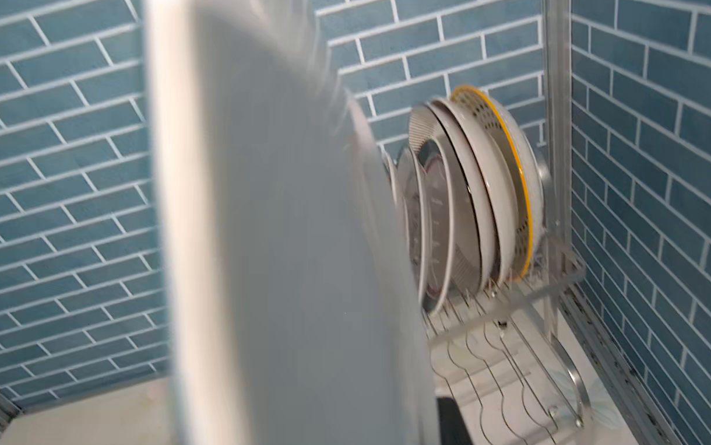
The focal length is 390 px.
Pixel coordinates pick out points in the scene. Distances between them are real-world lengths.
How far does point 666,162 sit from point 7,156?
0.907 m

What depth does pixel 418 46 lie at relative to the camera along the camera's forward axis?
57.7cm

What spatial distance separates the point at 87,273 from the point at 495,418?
0.735 m

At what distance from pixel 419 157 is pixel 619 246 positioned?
0.368m

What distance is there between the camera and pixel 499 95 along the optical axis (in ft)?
2.020

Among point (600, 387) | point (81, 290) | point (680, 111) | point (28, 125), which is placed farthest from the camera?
point (81, 290)

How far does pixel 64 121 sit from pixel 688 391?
93.0 centimetres

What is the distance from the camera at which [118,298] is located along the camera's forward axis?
0.807 metres

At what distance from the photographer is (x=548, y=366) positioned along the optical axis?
0.633 meters

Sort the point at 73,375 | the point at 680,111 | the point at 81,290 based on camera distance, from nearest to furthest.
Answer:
the point at 680,111
the point at 81,290
the point at 73,375

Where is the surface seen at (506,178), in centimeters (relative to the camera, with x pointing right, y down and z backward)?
(13.6, -3.7, -33.5)

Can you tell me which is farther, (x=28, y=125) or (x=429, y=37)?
(x=28, y=125)

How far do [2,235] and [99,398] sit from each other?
0.353 meters

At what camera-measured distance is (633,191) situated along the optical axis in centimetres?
47.9

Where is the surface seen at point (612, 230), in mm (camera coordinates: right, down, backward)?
(398, 10, -563)

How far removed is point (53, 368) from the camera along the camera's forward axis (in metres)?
0.893

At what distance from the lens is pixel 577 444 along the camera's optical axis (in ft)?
1.765

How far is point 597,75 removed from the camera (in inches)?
19.50

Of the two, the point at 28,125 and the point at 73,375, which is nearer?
the point at 28,125

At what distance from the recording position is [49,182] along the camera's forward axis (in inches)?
26.77

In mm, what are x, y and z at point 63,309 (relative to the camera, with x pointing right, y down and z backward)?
(-532, 144, -816)

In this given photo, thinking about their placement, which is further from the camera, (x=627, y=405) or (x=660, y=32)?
(x=627, y=405)

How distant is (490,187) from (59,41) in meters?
0.607
